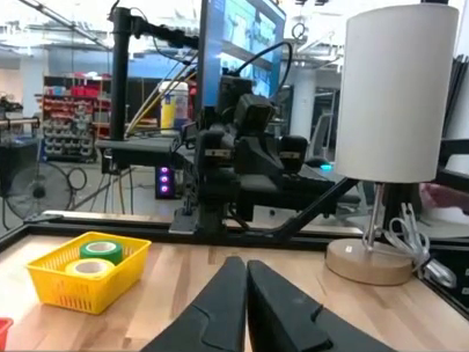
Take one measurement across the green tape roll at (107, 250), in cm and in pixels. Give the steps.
Physical span ~ 6.0 cm
Opposite edges: (83, 246), (121, 254)
Span in pixels = sqrt((121 - 83)**2 + (254 - 246)**2) = 39 px
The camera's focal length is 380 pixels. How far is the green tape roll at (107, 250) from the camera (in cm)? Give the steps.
Depth = focal length * physical span / span in pixels = 380 * 6.0 / 39 = 58.5 cm
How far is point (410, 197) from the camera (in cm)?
65.9
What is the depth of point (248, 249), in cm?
73.4
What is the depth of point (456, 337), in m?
0.464
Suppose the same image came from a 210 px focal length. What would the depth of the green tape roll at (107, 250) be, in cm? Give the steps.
Depth = focal length * physical span / span in pixels = 210 * 6.0 / 39 = 32.3 cm
